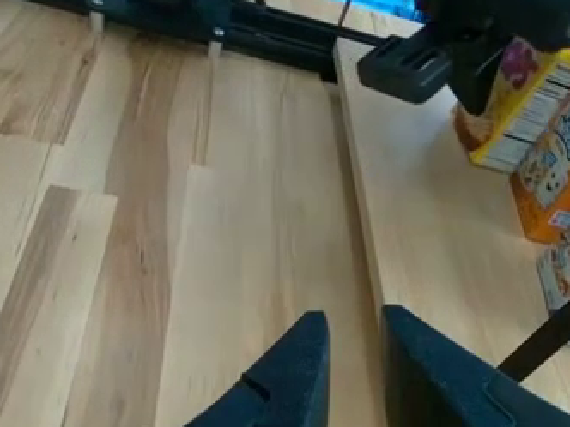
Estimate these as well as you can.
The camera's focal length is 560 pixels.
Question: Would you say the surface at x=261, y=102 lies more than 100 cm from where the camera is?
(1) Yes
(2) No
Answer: 2

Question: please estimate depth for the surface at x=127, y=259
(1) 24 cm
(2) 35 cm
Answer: 2

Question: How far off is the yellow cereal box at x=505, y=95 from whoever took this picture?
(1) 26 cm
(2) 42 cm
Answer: 2

